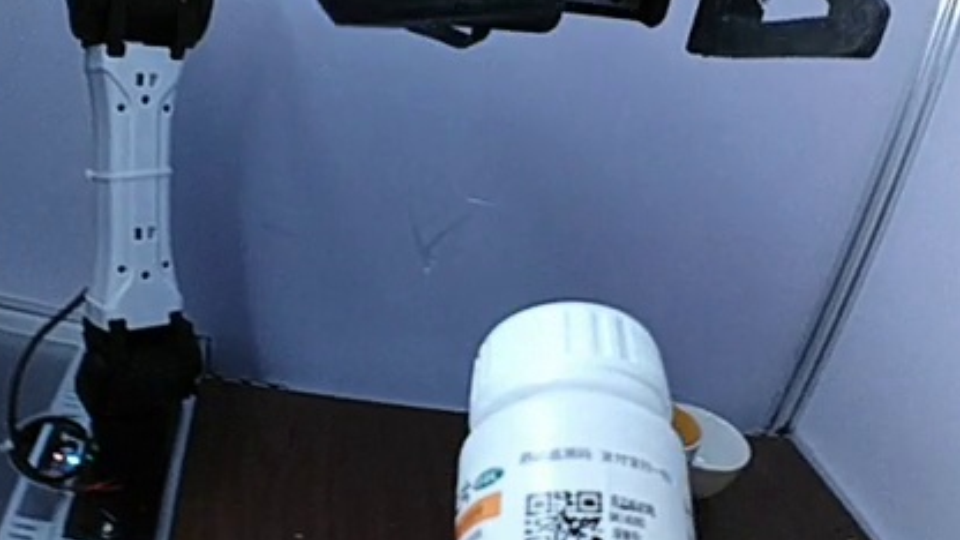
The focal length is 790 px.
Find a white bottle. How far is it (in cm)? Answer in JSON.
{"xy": [573, 531], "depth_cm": 8.6}
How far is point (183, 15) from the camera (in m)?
0.47
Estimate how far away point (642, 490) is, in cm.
9.2
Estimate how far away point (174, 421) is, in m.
0.63
